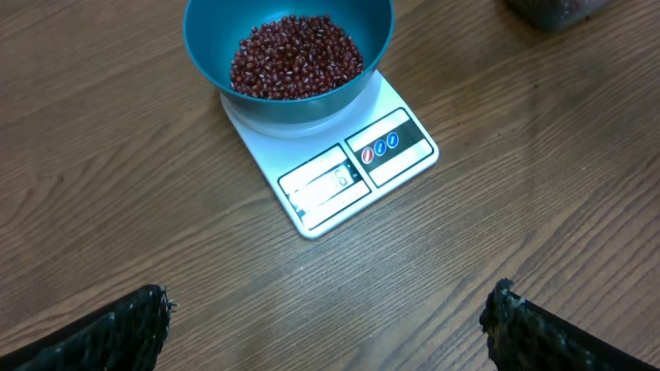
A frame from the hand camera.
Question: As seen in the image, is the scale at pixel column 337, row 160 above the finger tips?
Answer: Yes.

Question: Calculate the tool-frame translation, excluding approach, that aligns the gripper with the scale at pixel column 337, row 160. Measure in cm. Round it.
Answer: Right: 1 centimeter, down: 4 centimeters.

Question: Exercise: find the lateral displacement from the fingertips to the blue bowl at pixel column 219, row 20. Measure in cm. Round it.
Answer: Left: 10 centimeters.

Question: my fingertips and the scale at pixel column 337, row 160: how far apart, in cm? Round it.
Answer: Approximately 22 centimeters.

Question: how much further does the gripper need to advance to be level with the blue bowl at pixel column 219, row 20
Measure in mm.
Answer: Approximately 260 millimeters.

